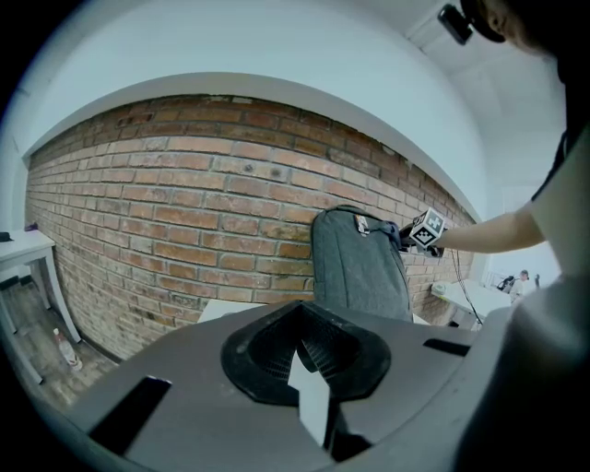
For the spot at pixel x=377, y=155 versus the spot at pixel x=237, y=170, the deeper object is the spot at pixel x=377, y=155.
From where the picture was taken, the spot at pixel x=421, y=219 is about 0.31 m away.
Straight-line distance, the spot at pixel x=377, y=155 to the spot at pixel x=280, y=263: 0.58 m.
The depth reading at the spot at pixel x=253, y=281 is 0.44 m.
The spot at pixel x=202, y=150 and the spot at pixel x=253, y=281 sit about 0.46 m from each other.
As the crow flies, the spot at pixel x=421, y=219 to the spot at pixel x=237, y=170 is 0.56 m.
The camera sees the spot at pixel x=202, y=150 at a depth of 0.35 m.
